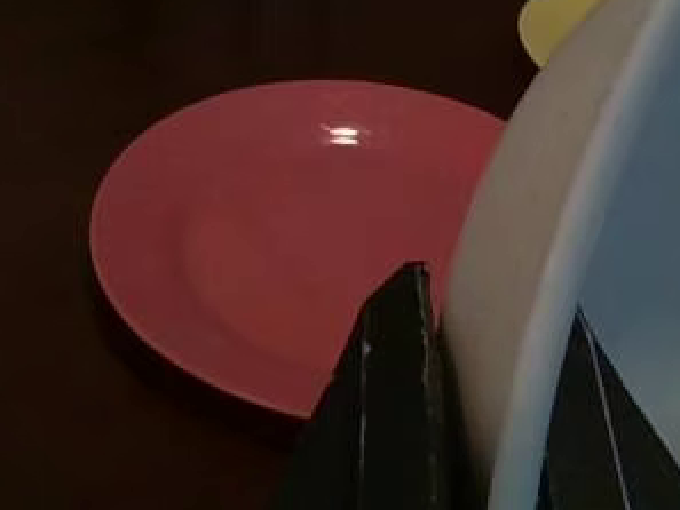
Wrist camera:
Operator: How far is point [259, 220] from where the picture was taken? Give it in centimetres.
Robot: Approximately 37.6 cm.
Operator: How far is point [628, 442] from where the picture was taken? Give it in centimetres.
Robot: Approximately 7.4 cm.
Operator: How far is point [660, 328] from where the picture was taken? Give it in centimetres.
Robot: Approximately 12.9 cm.
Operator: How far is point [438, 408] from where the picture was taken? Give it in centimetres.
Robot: Approximately 7.7 cm.
